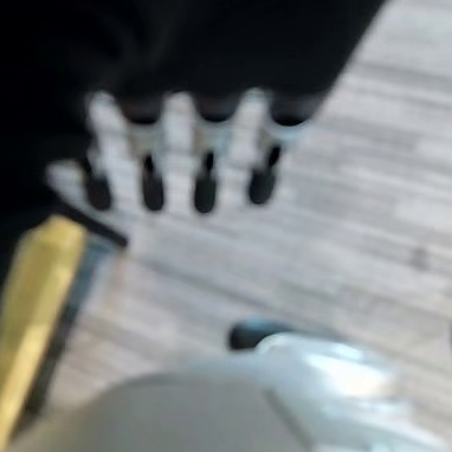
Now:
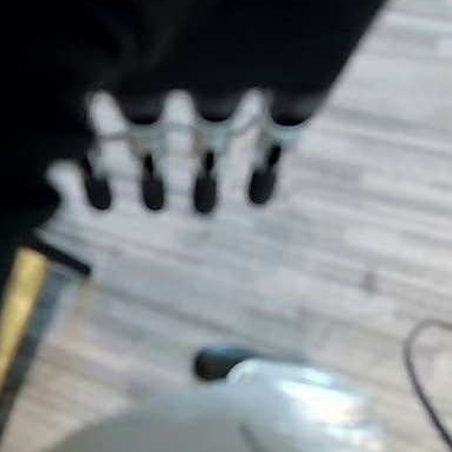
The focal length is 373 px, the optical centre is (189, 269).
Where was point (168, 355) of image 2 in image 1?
[203, 327]
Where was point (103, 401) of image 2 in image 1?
[140, 369]
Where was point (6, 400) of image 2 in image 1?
[49, 364]
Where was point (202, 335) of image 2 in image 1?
[239, 308]
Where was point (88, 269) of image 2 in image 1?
[125, 241]
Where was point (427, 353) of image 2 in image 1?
out of view
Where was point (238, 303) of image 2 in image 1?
[276, 278]
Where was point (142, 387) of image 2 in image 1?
[178, 357]
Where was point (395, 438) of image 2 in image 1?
[436, 419]
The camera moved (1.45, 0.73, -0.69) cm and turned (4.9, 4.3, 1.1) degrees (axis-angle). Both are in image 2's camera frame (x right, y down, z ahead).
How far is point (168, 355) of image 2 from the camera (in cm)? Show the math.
Same point in image 1: (203, 327)
Lens distortion: small
With the camera's turn undone = (203, 327) rotated by (-4.9, -4.3, -1.1) degrees = (176, 360)
Parallax in x = 176 - 168 = 8 px, too small to triangulate
Depth ≈ 58.6 cm
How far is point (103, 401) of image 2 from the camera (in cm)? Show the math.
Same point in image 1: (140, 369)
Lens distortion: small
With the camera's turn undone = (140, 369) rotated by (-4.9, -4.3, -1.1) degrees = (112, 407)
Parallax in x = 112 - 103 = 9 px, too small to triangulate
Depth ≈ 58.7 cm
